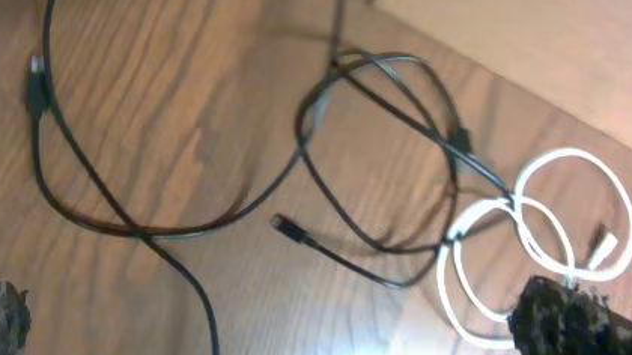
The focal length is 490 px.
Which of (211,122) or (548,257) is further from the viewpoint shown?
(548,257)

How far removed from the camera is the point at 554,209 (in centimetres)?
42.9

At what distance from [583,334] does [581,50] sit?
1.109ft

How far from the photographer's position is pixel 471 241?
40.5cm

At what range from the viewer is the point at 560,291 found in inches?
3.54

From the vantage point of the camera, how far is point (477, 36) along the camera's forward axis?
393 millimetres

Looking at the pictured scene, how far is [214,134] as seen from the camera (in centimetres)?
35.5

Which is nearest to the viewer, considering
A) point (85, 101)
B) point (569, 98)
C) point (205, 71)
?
point (85, 101)

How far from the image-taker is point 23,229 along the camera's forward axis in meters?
0.312

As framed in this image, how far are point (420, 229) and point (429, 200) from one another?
0.024 m

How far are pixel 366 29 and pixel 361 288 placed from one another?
0.669ft

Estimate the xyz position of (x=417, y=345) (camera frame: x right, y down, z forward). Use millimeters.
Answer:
(75, 126, 384)

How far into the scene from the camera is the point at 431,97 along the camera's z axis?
40.8 centimetres

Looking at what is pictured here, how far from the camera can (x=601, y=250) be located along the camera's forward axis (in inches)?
17.07

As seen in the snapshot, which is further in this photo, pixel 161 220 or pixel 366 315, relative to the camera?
pixel 366 315

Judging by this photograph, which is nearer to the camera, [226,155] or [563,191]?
[226,155]

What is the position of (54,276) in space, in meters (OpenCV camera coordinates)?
(-0.177, 0.067, 0.316)

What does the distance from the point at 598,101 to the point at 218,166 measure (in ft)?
1.003

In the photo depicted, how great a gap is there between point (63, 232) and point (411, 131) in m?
0.271

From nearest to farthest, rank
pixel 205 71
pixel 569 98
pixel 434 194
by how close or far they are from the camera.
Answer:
pixel 205 71
pixel 434 194
pixel 569 98

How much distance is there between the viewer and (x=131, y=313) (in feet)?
1.075

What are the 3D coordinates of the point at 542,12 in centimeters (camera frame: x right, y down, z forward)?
(15.2, -11.2, 34.3)

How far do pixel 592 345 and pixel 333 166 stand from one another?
11.88 inches
